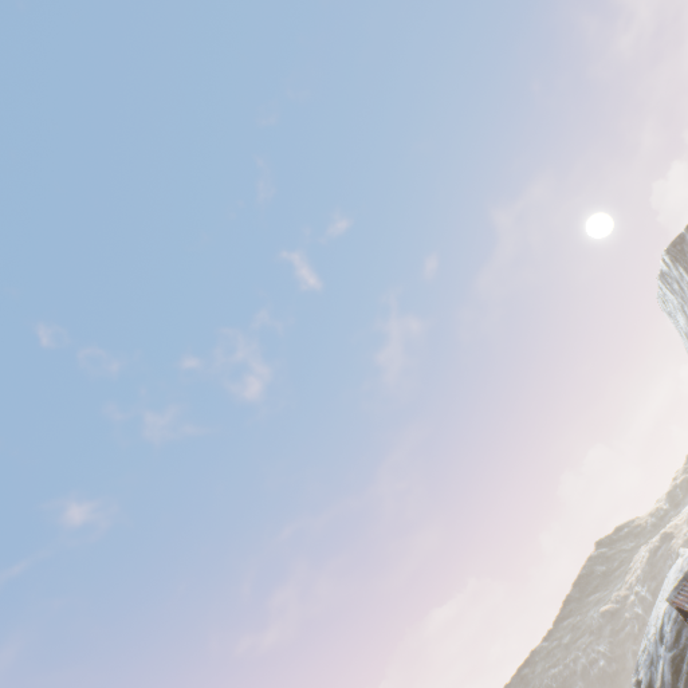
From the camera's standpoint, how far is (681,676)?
24.7 metres

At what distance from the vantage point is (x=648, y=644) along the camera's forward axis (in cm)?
2970

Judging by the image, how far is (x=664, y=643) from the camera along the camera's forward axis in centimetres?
2672

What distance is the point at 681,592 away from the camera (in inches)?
567

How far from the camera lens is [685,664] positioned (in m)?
24.7

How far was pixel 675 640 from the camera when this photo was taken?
85.7ft

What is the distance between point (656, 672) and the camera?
90.4 ft
